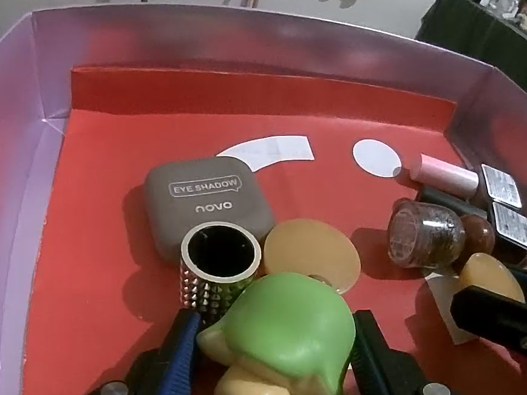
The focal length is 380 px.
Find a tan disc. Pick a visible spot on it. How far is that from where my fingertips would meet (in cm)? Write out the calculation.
Where the fingertips would meet: at (271, 321), depth ≈ 13.1 cm
Tan disc: at (305, 246), depth ≈ 14.1 cm
Ahead = object depth - fingertip depth = 14.1 - 13.1 = 1.0 cm
Right of the fingertips ≈ 1.3 cm
Down from the fingertips ≈ -2.6 cm
Distance = sqrt(ahead^2 + right^2 + down^2) = sqrt(1.0^2 + 1.3^2 + (-2.6)^2) = 3.1 cm
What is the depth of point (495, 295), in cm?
13.0
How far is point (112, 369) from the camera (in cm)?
10.8
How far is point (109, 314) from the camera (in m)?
0.12
